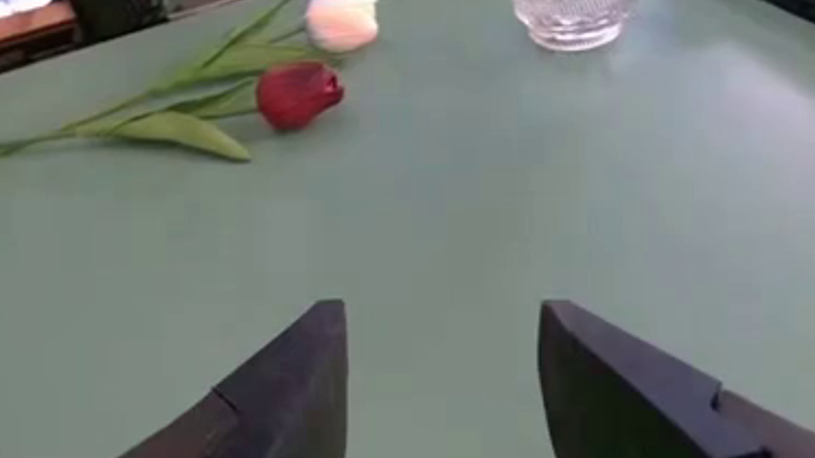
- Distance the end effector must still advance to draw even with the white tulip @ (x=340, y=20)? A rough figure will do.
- About 35 centimeters along the axis.
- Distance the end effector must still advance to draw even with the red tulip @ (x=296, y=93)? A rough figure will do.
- About 28 centimeters along the axis.
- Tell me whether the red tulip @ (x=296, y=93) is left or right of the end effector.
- Left!
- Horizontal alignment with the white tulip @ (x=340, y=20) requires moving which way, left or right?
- Hmm, left.
